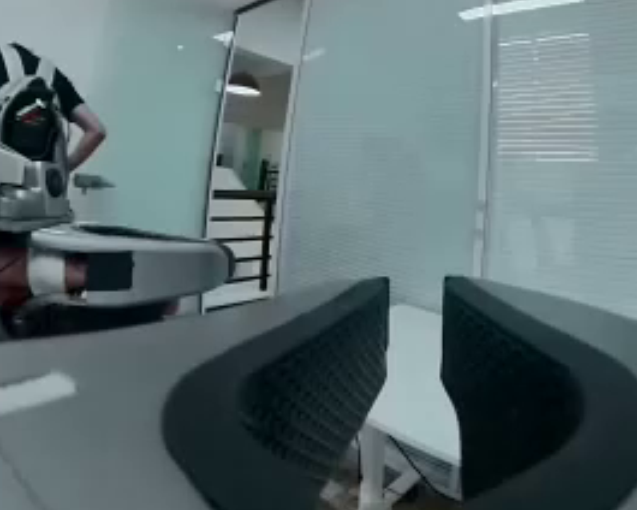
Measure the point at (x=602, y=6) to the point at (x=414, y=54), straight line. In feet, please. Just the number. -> 3.3
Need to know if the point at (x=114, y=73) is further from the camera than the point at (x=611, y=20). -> yes
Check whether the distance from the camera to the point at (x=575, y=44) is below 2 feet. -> no
